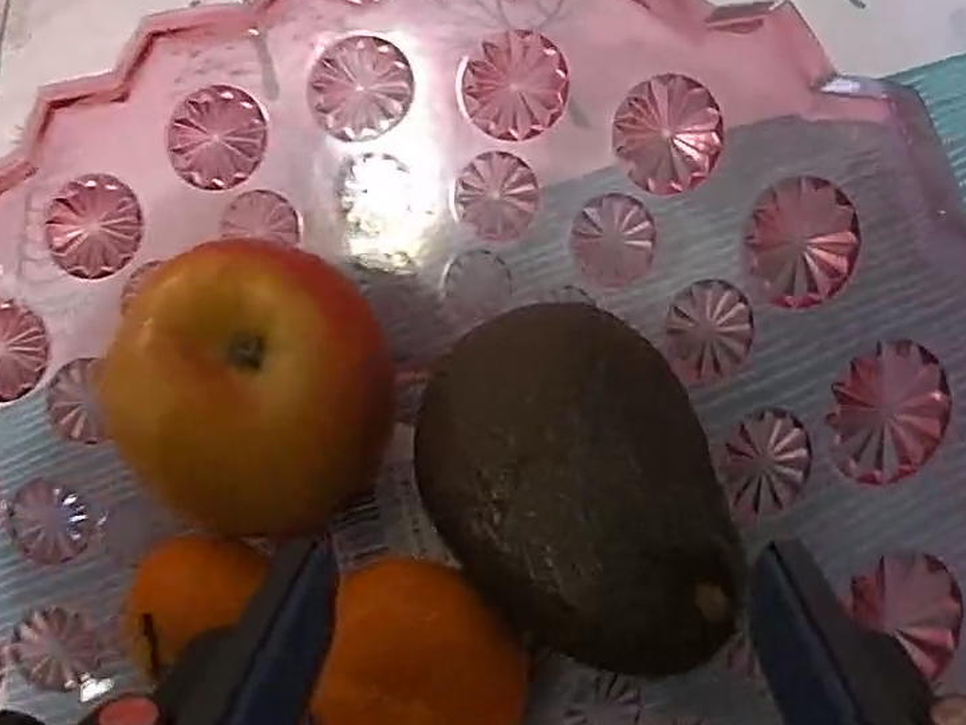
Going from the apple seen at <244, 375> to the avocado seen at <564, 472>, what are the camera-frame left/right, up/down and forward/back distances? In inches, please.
right by 2.5 inches, down by 0.6 inches and back by 0.7 inches
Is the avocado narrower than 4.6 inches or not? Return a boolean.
true
